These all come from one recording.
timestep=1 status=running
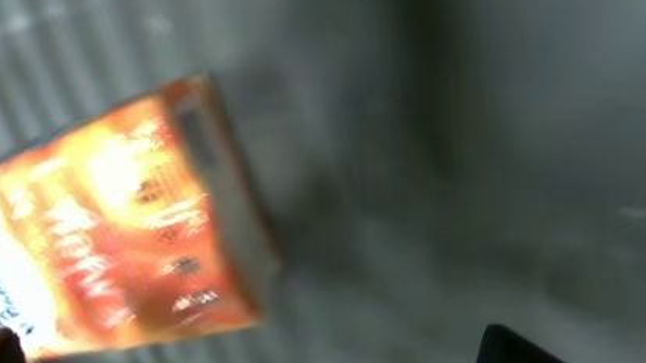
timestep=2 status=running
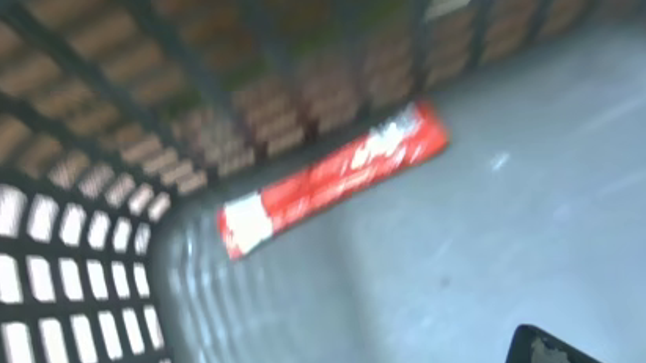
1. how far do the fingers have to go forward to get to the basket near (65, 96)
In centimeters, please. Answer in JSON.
{"estimate_cm": 12.4}
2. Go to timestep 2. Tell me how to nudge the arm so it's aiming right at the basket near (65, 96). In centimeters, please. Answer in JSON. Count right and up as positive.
{"right_cm": -7.3, "up_cm": 1.1}
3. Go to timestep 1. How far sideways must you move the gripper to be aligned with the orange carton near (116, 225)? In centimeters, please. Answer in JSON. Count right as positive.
{"right_cm": -2.7}
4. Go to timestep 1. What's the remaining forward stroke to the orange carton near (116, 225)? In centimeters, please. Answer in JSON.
{"estimate_cm": 2.1}
